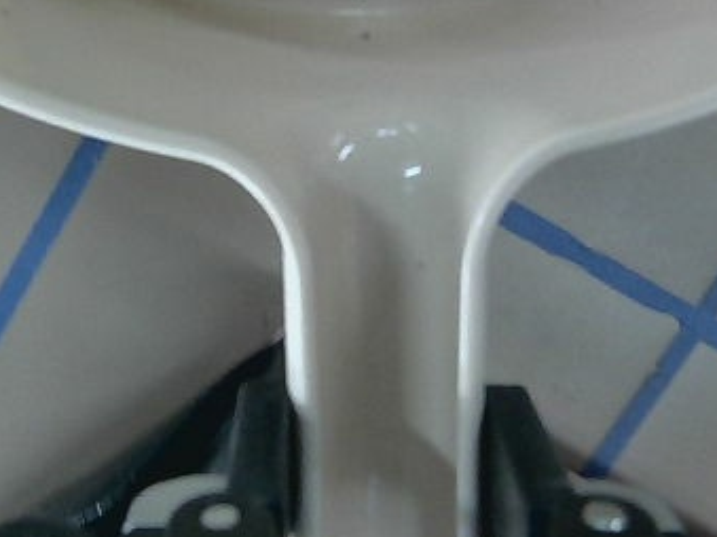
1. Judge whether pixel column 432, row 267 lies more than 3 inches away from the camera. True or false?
true
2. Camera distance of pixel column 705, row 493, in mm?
392 millimetres from the camera.
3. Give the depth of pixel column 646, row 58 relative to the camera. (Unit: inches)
6.4 inches from the camera.
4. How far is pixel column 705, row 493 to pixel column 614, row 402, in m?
~0.051 metres
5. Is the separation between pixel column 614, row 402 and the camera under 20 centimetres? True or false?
false
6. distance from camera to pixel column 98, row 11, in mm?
173 millimetres from the camera.
